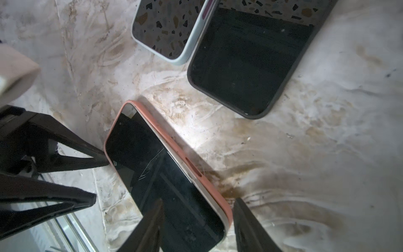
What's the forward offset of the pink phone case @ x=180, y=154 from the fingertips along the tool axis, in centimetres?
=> 4.1 cm
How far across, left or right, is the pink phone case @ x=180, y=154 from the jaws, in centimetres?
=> 1.6 cm to the left
